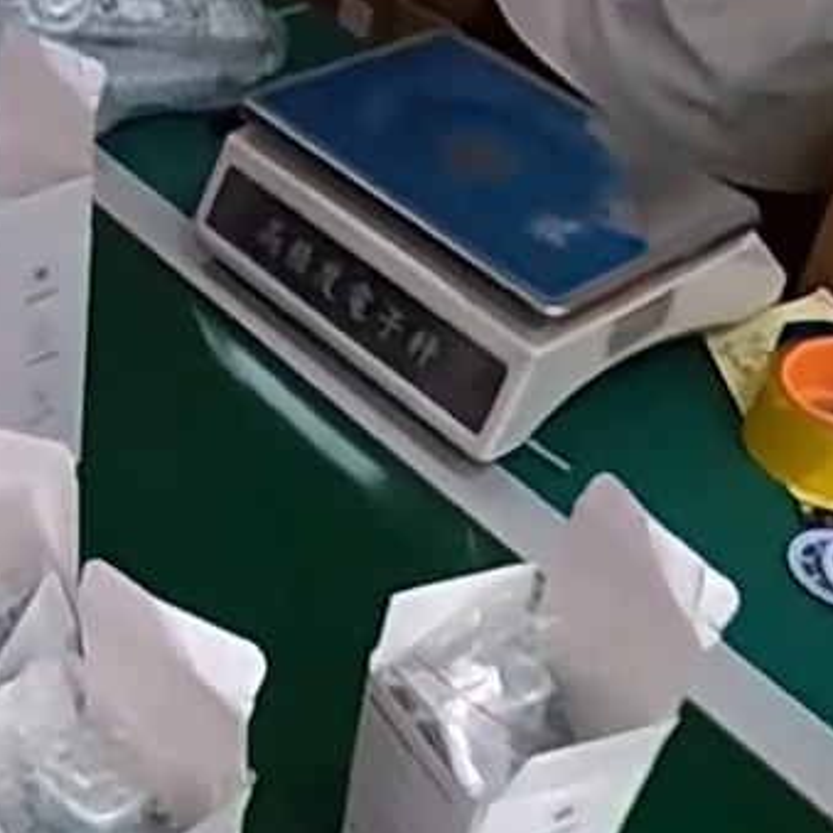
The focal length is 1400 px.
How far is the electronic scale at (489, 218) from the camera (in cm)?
89.9
